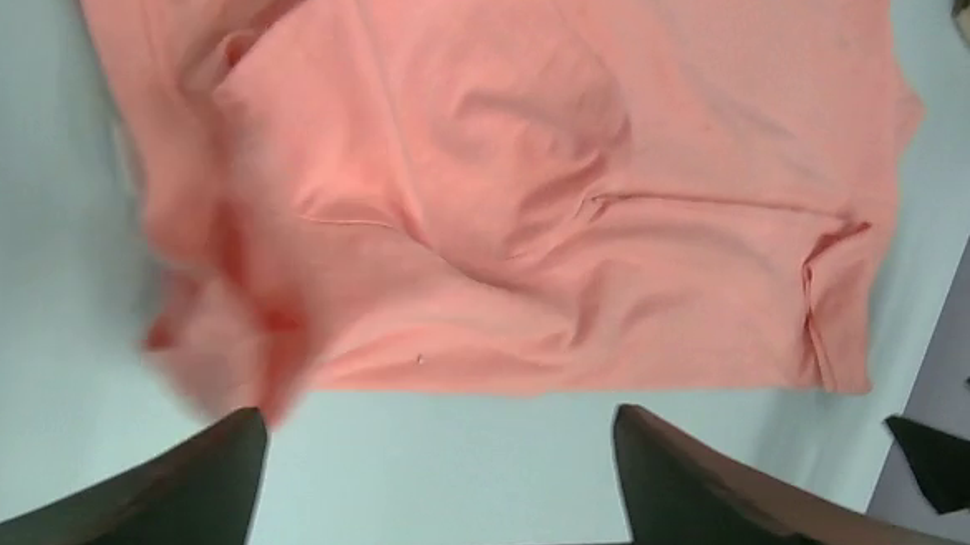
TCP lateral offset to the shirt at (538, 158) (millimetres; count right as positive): 48
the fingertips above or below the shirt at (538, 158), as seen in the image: below
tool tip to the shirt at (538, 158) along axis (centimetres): 19
